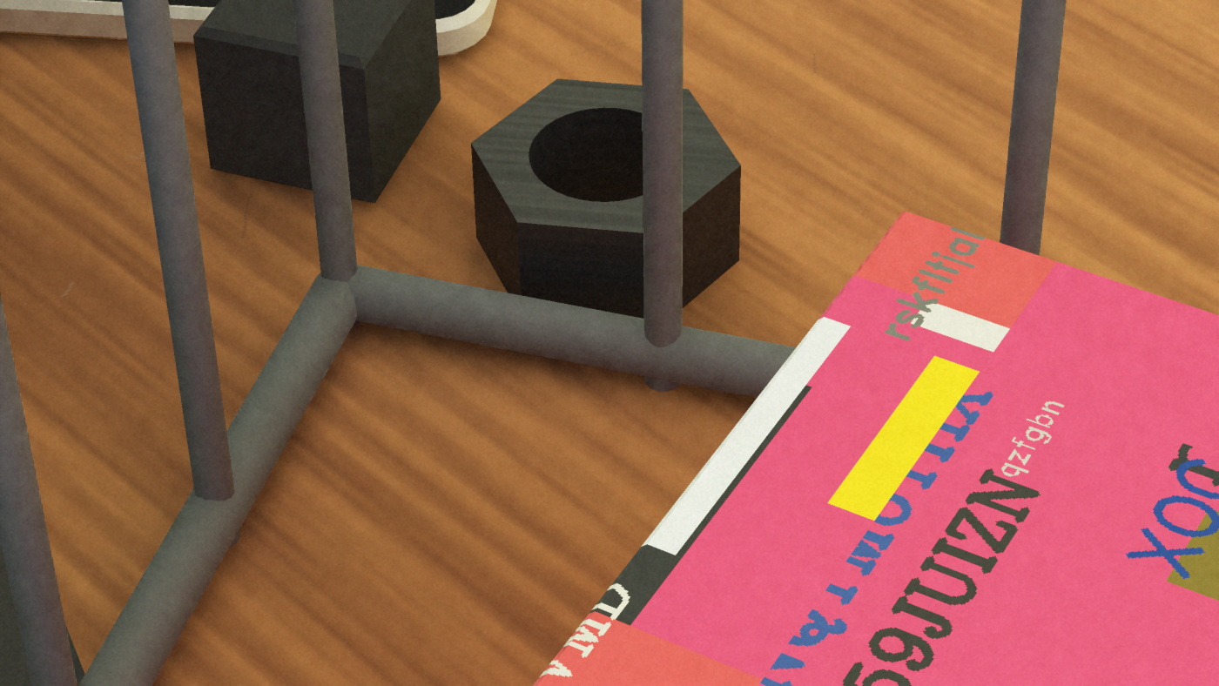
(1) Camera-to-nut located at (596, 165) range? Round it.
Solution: Somewhere near 50 centimeters.
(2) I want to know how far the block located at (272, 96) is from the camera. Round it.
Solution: It's 50 centimeters away.
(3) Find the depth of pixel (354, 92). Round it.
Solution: Around 49 centimeters.
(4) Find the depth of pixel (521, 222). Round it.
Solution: About 47 centimeters.
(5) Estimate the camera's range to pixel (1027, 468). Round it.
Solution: Looks like 35 centimeters.
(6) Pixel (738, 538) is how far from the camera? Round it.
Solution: It's about 34 centimeters away.
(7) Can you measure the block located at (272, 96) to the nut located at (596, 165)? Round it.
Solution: Just about 6 centimeters.
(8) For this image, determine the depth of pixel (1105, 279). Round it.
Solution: It's about 38 centimeters away.
